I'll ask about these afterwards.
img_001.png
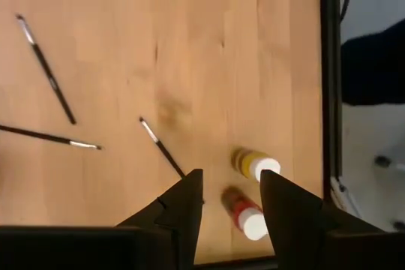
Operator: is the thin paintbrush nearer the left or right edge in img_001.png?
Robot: left
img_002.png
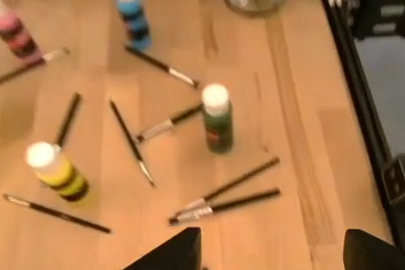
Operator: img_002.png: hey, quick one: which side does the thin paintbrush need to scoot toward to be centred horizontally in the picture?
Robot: right
